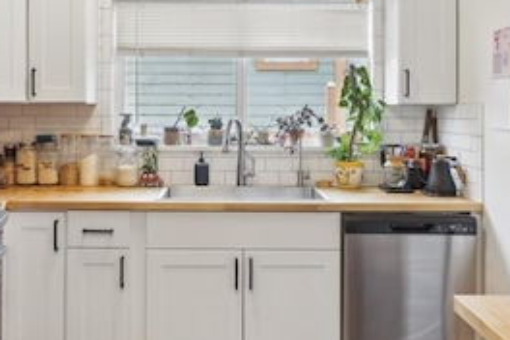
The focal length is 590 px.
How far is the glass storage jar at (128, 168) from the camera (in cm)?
336.3
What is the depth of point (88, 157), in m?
3.34
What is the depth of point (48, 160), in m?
3.33
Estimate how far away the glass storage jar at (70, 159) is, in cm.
343.9
